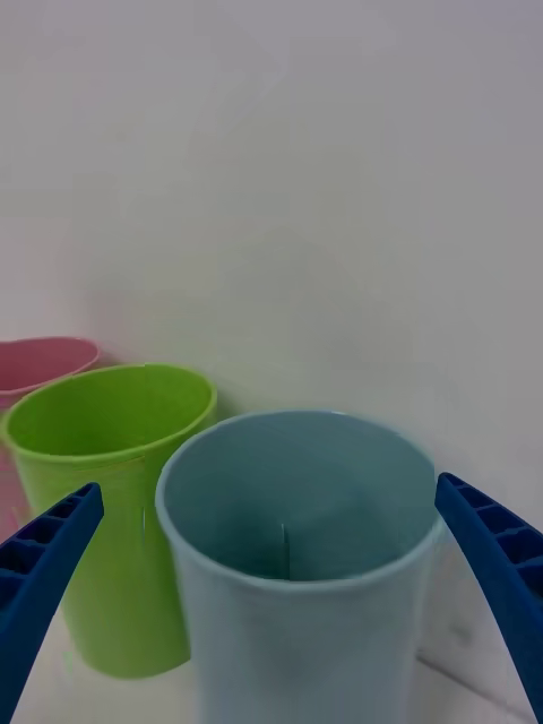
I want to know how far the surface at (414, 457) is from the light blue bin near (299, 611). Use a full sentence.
The vector from the surface at (414, 457) to the light blue bin near (299, 611) has a length of 127 millimetres.
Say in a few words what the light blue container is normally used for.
Holding things or trash
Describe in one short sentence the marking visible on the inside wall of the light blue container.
A thin vertical line runs up the lower part of its inside wall.
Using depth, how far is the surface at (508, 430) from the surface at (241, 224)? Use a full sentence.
Measured in 3D, the distance from the surface at (508, 430) to the surface at (241, 224) is 238 millimetres.
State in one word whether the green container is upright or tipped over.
Upright
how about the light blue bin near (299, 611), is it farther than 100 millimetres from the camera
yep
